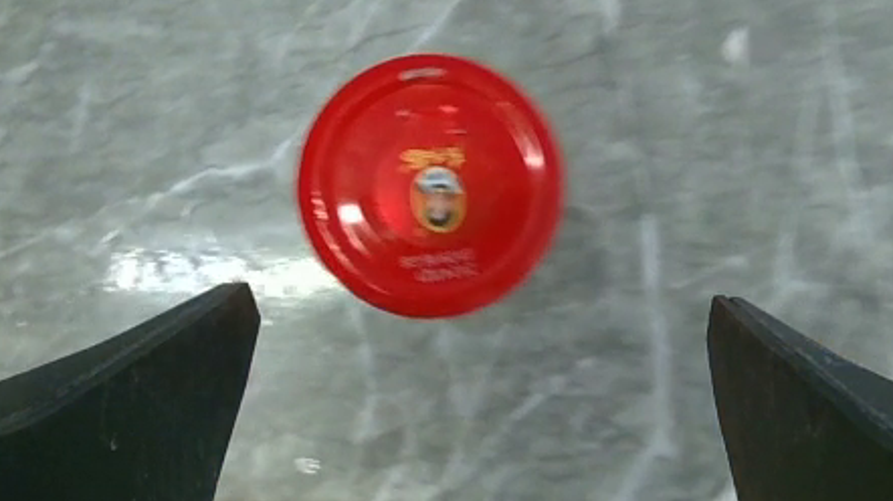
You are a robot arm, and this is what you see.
The span of the broad round red lid from edge to edge is 0.064 metres.
